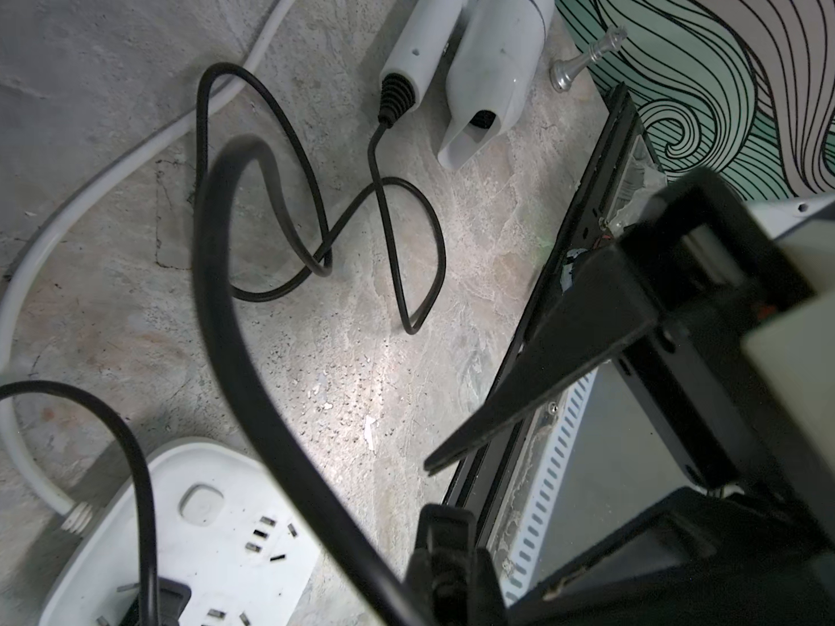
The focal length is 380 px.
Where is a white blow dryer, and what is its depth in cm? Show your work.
Position in the image: (493, 67)
Opposite edges: (393, 49), (527, 93)
Apparent size = √((527 - 393)² + (93 - 49)²) = 141 px
Real size ≈ 10.1 cm
Distance from the camera = focal length · real size / apparent size = 380 · 10.1 / 141 = 27.2 cm
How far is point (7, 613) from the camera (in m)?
0.160
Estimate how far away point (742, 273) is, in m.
0.089
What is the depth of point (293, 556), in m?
0.203
